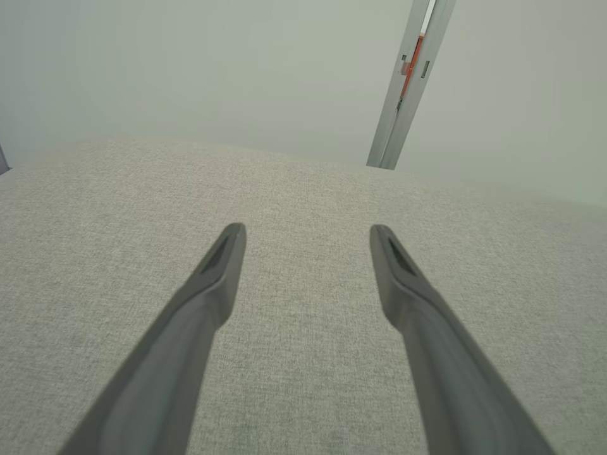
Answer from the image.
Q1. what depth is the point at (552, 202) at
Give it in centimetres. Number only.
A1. 46.4

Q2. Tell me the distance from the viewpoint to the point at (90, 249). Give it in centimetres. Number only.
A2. 23.6

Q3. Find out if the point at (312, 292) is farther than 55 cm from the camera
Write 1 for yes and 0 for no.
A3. 0

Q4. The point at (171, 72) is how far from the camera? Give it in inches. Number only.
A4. 25.8

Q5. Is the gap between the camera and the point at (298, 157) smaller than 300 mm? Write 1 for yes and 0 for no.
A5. 0

